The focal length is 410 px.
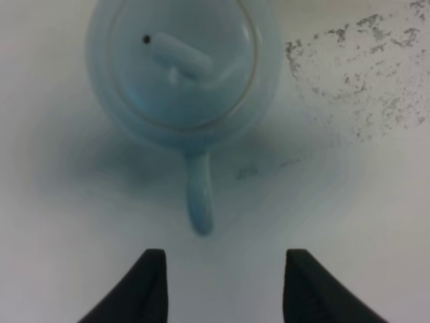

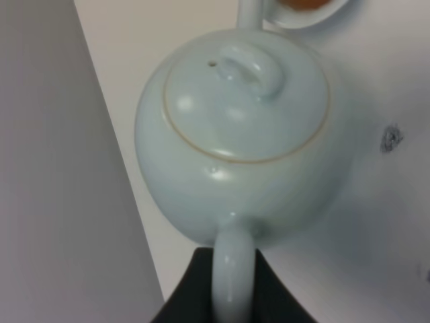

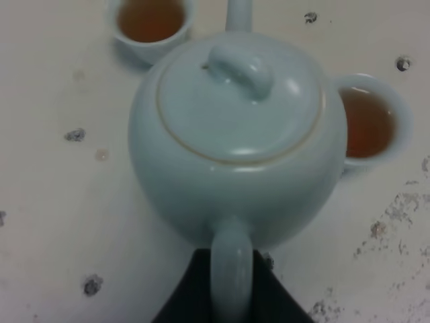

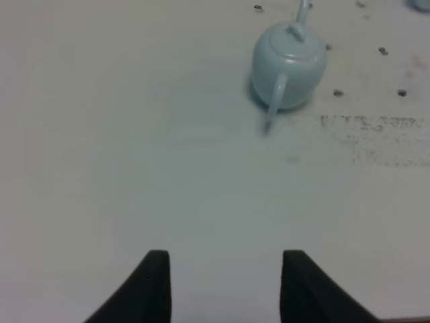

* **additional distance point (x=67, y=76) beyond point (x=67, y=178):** 6.4 cm.
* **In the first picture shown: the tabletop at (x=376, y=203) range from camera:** 21.6 cm.
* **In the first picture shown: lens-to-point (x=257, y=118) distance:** 20.9 cm.
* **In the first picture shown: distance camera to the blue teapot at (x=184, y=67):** 19.7 cm.
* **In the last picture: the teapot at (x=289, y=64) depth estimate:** 35.3 cm.
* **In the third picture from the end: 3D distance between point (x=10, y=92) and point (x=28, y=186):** 8.8 cm.
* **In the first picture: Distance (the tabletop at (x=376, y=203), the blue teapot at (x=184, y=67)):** 12.1 cm.
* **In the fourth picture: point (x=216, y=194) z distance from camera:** 35.5 cm.
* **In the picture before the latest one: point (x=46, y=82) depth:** 28.4 cm.
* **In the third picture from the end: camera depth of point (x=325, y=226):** 23.6 cm.
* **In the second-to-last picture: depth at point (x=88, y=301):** 23.0 cm.
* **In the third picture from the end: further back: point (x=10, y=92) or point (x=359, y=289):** Point (x=10, y=92).
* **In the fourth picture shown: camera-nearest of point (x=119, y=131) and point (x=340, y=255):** Point (x=340, y=255).
